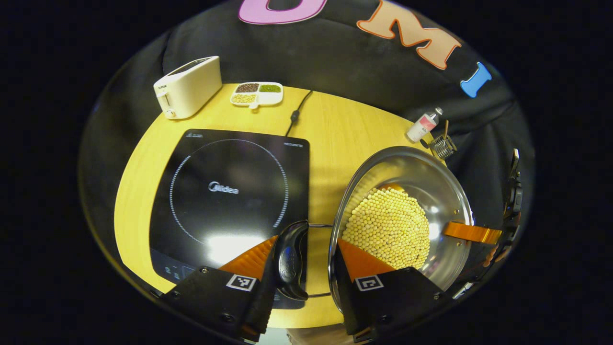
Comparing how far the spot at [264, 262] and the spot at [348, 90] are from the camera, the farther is the spot at [348, 90].
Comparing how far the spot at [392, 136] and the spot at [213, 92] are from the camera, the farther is the spot at [392, 136].
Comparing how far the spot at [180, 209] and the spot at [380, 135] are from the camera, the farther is the spot at [380, 135].
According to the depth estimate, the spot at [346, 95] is 0.476 meters from the camera.
